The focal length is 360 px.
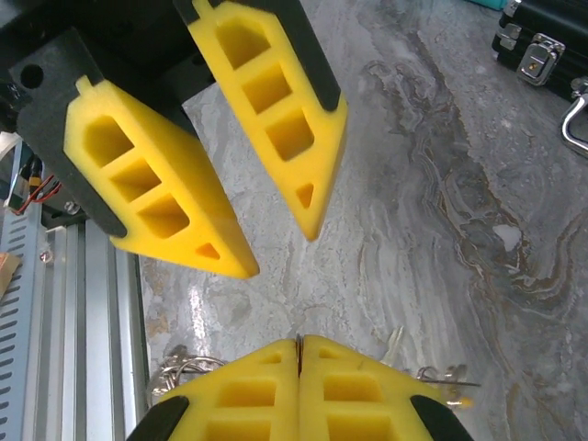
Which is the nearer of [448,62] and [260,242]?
[260,242]

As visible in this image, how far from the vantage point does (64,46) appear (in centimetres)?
8.5

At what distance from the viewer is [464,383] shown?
0.231 meters

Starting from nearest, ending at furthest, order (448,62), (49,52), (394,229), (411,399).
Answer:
(411,399) < (49,52) < (394,229) < (448,62)

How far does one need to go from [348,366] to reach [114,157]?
7.8 centimetres

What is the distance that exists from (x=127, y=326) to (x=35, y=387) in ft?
0.267

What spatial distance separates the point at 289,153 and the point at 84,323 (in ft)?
0.941

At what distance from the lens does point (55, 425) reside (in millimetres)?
263

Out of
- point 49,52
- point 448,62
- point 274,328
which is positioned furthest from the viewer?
point 448,62

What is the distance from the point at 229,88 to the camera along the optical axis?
0.085m

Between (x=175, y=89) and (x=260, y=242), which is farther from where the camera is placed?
(x=260, y=242)

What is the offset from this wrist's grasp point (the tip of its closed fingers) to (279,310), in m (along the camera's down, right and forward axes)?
(0.033, -0.013, 0.181)

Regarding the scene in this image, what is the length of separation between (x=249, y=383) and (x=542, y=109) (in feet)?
1.184

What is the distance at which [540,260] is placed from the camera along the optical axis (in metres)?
0.258

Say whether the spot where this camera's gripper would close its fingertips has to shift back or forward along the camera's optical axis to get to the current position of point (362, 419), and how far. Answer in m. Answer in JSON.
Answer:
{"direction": "back", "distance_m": 0.035}

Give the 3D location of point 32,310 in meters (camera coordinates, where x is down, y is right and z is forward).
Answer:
(0.079, -0.229, 0.310)

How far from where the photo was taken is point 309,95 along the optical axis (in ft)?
0.285

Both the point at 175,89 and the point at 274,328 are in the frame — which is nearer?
the point at 175,89

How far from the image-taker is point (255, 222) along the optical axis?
0.313 m

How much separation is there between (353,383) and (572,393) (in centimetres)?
22.9

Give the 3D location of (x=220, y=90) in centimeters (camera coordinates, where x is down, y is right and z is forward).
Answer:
(-14.5, -8.4, 39.9)

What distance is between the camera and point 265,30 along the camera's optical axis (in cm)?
8.3

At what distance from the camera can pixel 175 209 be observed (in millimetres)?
100

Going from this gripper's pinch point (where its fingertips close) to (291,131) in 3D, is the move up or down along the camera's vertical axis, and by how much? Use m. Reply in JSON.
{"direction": "up", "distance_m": 0.059}

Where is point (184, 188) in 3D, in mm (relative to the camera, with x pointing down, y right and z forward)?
(-8, -28, 92)

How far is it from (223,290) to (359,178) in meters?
0.150

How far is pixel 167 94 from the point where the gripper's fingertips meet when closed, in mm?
104
